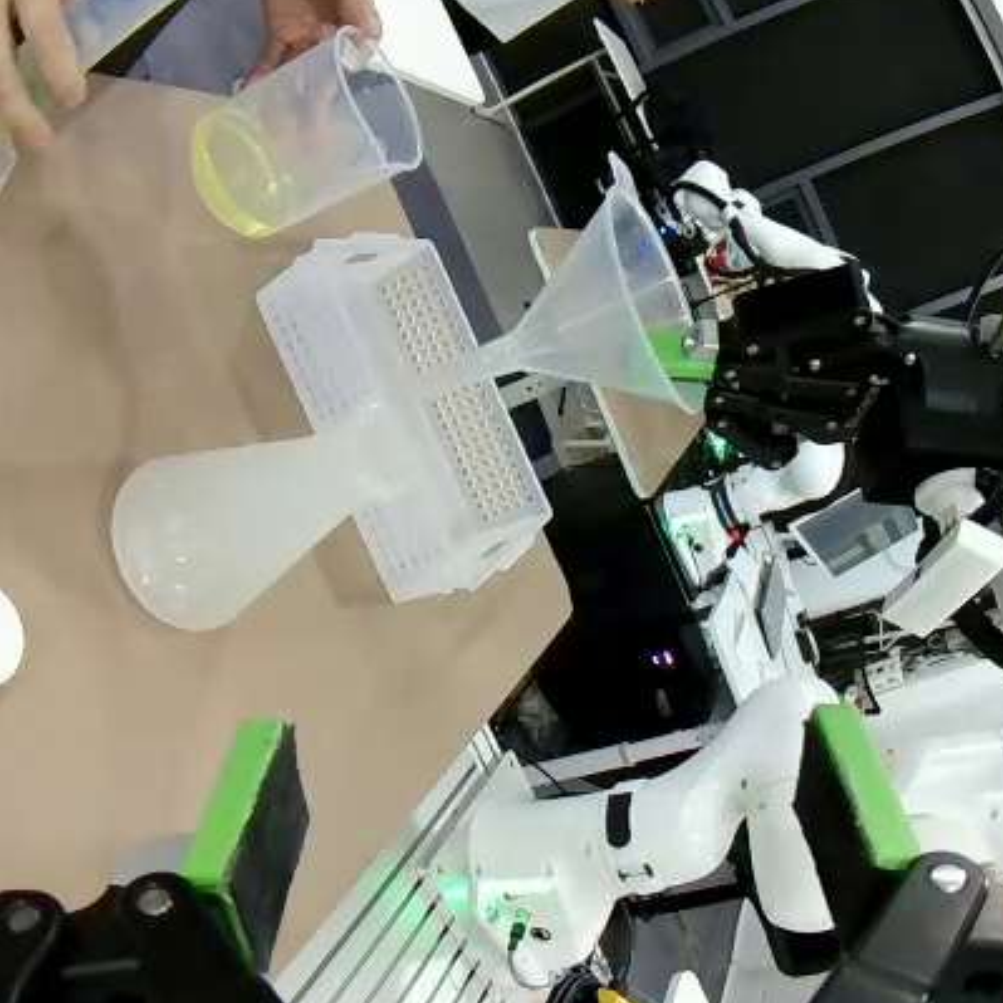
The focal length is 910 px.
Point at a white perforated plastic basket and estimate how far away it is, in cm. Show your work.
Pixel: (365, 317)
Opposite edges: (331, 242), (483, 581)
Apparent size = sqrt((483 - 331)**2 + (581 - 242)**2) = 372 px
Real size ~ 28.9 cm
Depth = focal length * real size / apparent size = 910 * 28.9 / 372 = 70.7 cm
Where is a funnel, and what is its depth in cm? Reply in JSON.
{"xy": [612, 305], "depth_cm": 37.2}
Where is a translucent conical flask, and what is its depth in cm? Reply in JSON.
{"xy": [209, 524], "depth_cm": 46.8}
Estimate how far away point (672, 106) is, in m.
4.269
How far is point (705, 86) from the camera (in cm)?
434.6
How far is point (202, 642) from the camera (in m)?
0.510
